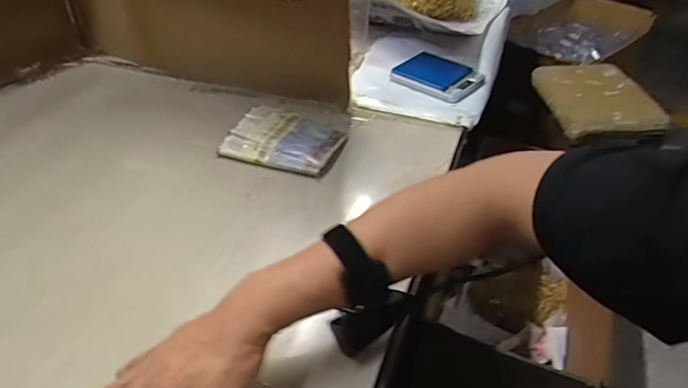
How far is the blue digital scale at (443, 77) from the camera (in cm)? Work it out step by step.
Opposite edges: (401, 62), (475, 91)
True size ≈ 12.9 cm
Apparent size = √((475 - 401)² + (91 - 62)²) = 79 px
Focal length ≈ 490 px
Depth = focal length × true size / apparent size = 490 × 12.9 / 79 = 80.0 cm
